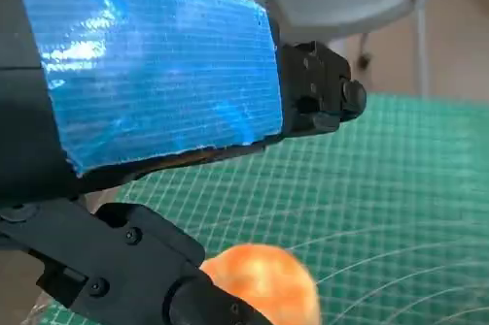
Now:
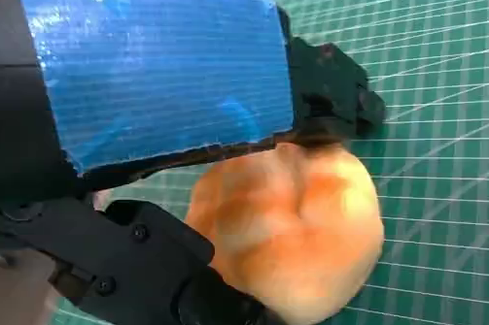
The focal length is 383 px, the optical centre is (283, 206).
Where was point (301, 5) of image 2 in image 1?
hidden
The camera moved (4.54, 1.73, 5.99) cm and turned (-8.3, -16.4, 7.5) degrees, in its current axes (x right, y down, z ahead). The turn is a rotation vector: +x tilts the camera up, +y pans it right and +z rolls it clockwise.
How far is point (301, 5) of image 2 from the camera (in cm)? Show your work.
In image 1: hidden, so can't triangulate
Depth ≈ 24.1 cm
